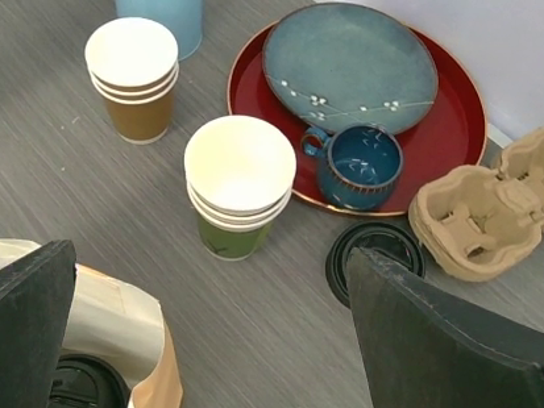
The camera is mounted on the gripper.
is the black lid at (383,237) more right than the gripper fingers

Yes

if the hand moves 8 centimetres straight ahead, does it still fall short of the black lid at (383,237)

Yes

